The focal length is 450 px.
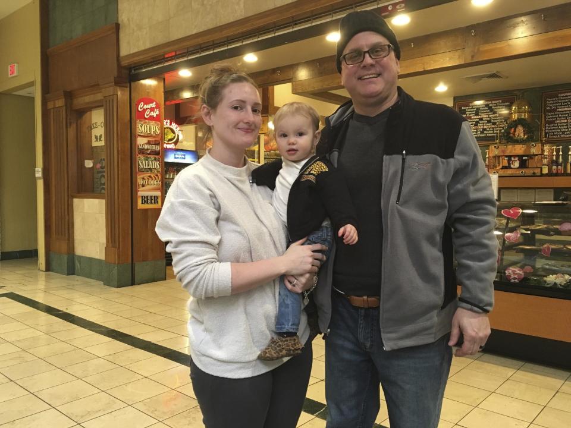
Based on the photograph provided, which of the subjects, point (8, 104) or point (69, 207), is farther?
point (8, 104)

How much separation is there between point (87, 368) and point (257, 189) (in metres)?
2.83

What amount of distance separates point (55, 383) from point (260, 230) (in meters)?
2.76

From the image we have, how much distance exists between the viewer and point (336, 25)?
4.14m

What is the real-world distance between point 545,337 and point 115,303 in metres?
4.72

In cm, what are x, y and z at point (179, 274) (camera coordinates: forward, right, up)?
(133, -31, -18)

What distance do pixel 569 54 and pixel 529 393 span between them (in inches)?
179

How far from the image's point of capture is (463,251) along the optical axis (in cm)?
147

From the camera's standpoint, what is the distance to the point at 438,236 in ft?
4.74

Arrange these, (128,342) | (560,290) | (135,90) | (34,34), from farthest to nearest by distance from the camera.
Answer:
(34,34) > (135,90) > (128,342) > (560,290)

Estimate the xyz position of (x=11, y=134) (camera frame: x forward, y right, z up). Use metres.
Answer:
(9.23, -5.61, 1.62)

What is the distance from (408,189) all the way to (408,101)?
325mm

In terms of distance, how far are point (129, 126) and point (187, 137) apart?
10.9 feet

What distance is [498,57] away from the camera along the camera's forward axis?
4.71 m

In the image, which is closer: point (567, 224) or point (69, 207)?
point (567, 224)

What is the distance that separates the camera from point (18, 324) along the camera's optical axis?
189 inches

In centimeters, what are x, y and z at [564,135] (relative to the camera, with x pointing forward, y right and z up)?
(713, 441, 124)

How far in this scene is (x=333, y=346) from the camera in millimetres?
1637

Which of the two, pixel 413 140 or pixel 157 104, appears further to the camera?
pixel 157 104

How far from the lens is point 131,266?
22.0 ft

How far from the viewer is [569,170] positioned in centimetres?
691

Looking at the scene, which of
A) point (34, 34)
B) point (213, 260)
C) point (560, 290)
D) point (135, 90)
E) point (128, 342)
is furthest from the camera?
point (34, 34)

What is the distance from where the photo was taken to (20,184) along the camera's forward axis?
31.0 feet
